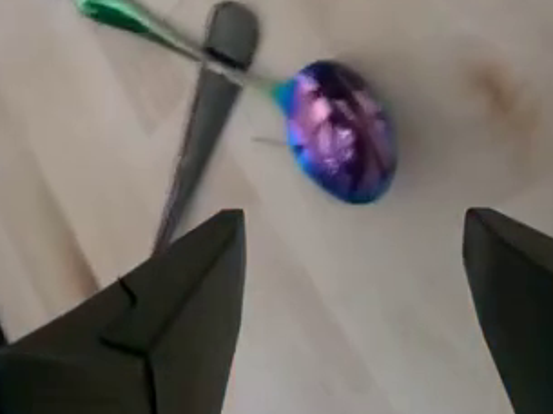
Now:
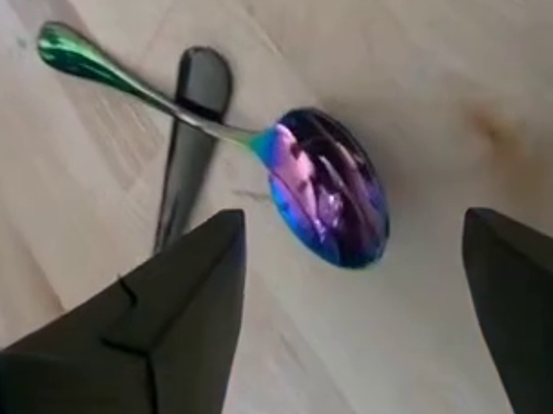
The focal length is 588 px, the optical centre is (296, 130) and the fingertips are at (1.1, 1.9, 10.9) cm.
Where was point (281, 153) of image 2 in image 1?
[300, 102]
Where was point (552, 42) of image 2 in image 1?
out of view
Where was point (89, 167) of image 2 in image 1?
[115, 111]
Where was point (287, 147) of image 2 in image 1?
[305, 97]
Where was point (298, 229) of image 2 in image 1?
[309, 171]
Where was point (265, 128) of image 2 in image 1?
[286, 77]
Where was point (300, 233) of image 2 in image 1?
[310, 174]
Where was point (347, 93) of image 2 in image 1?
[365, 48]
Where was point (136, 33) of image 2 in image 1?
out of view
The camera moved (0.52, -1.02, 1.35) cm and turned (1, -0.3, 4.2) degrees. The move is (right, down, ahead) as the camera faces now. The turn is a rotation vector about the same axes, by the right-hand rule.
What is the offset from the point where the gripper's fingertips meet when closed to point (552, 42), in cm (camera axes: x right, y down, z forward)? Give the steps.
In image 1: out of view, so can't triangulate
Depth ≈ 10.2 cm
Right of the camera = (x − centre x) × depth ÷ focal length = (552 − 296) × 10.2 ÷ 588 = 4.4 cm
Down from the camera = (y − centre y) × depth ÷ focal length = (42 − 130) × 10.2 ÷ 588 = -1.5 cm
From the fingertips = (right, down, depth) − fingertips = (4.4, -1.5, 10.2) − (1.1, 1.9, 10.9) = (3.3, -3.4, -0.7) cm
Would closing now pinch that exact spot? no
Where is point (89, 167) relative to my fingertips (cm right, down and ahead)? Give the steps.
In image 1: (115, 111)
Lens distortion: small
Corrected for the turn = (115, 111) rotated by (-1, 0.3, -4.2) degrees = (118, 134)
Shift in y = 134 − 167 = -33 px
Pixels from centre = 134 − 130 = 4 px
Depth = (focal length × move down − pixels from centre × move ahead) ÷ shift = (588 × (-1.02) − 4 × 1.35) ÷ (-33) = (-599.76 − 5.4) ÷ (-33) = -605.16 ÷ (-33) = 18.3 cm
Right of the camera = (x − centre x) × depth ÷ focal length = (89 − 296) × 18.3 ÷ 588 = -6.4 cm
Down from the camera = (y − centre y) × depth ÷ focal length = (167 − 130) × 18.3 ÷ 588 = 1.2 cm
From the fingertips = (right, down, depth) − fingertips = (-6.4, 1.2, 18.3) − (1.1, 1.9, 10.9) = (-7.5, -0.7, 7.4) cm
Would closing now pinch that exact spot? no
